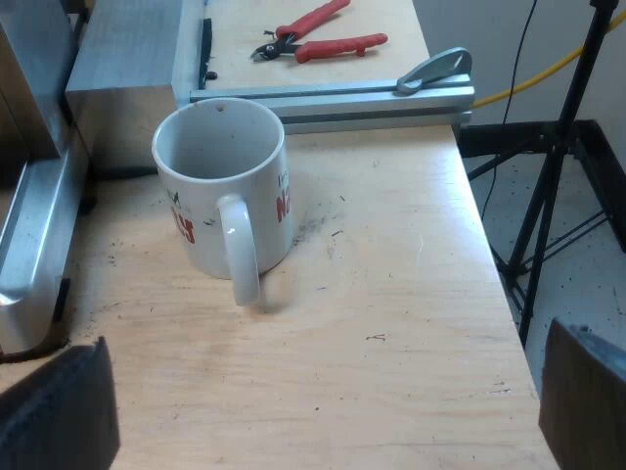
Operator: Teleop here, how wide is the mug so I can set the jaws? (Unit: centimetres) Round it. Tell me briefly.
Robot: About 8 cm.
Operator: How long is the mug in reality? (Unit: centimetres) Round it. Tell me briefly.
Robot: around 12 cm
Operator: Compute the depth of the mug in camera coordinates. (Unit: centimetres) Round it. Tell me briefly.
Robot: Roughly 36 cm.
